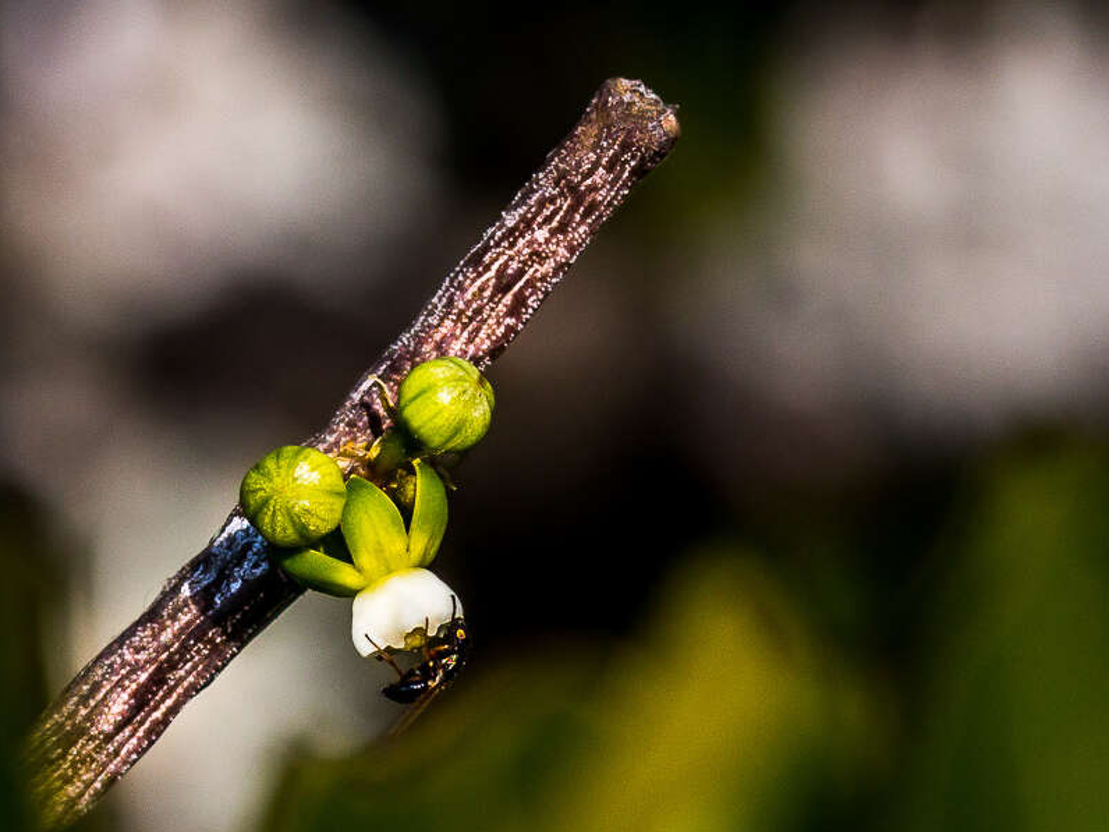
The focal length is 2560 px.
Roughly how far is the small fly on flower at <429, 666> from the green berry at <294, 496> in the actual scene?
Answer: 18 millimeters
